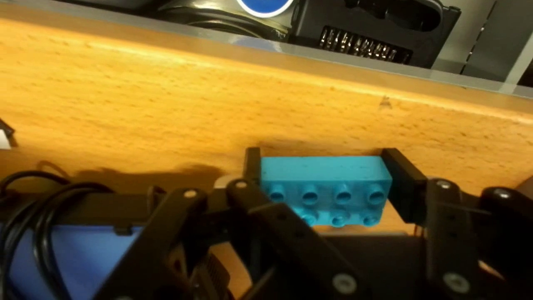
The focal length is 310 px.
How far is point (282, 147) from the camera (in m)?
0.171
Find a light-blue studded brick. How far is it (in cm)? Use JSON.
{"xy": [333, 168], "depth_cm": 15.4}
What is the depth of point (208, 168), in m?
0.181
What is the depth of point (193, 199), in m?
0.108
